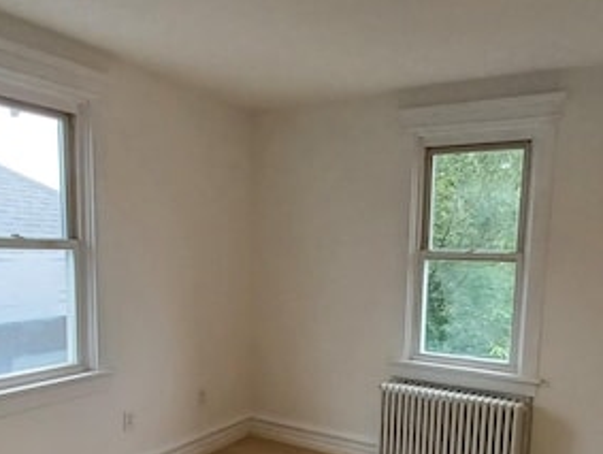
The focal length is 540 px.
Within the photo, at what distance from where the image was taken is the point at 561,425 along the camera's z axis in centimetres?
282

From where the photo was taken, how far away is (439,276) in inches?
131

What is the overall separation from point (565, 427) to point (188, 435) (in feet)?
7.72

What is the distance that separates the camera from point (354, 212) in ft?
11.7

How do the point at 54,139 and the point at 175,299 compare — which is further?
the point at 175,299

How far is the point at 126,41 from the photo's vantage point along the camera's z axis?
9.29ft

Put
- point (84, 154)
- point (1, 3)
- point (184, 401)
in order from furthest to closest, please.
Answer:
point (184, 401) > point (84, 154) > point (1, 3)

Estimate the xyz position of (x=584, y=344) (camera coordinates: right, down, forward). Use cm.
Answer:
(156, 66, 279)

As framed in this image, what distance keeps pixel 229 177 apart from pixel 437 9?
1.92m

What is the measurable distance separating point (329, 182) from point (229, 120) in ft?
2.66

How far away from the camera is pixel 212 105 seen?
3704mm

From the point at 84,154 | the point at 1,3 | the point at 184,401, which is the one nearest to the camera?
the point at 1,3

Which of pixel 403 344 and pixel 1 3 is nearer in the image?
pixel 1 3

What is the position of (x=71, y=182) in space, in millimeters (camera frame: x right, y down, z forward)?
(-1181, -196, 2926)

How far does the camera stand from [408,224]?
3.36 metres

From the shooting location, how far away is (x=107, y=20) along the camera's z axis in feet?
8.48

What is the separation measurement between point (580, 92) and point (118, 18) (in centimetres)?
230

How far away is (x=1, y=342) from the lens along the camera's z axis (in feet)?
8.45

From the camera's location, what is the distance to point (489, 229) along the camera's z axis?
125 inches

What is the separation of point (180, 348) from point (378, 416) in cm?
138

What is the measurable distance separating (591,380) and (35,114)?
10.4 ft

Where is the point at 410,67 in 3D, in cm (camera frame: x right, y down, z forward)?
(60, -82, 302)

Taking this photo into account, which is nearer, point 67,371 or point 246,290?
point 67,371
